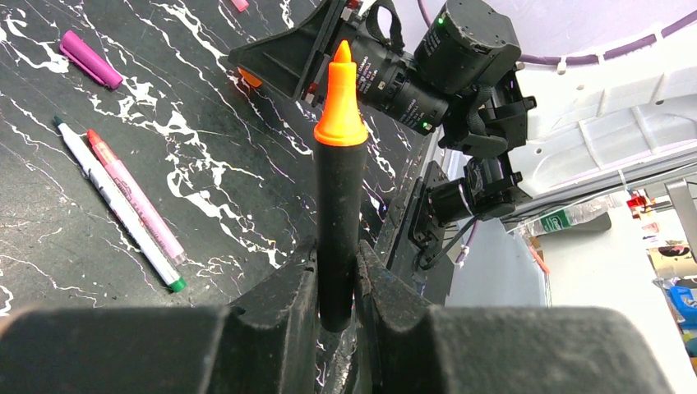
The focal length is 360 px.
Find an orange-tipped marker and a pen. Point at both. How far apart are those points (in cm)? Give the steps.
Orange-tipped marker: at (339, 129), depth ≈ 9.9 cm
Pen: at (93, 168), depth ≈ 22.3 cm
Gap in the image plane ≈ 15.7 cm
Depth gap = 22.3 − 9.9 = 12.4 cm
Straight-line distance = √(gap in the image plane² + depth gap²) = √(15.7² + 12.4²) = 20.0 cm
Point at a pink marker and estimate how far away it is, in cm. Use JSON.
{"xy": [114, 167], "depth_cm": 23.1}
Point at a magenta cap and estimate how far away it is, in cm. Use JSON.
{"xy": [76, 49], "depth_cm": 23.8}
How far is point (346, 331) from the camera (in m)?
0.352
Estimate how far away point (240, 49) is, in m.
0.329
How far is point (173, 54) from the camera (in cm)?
30.6
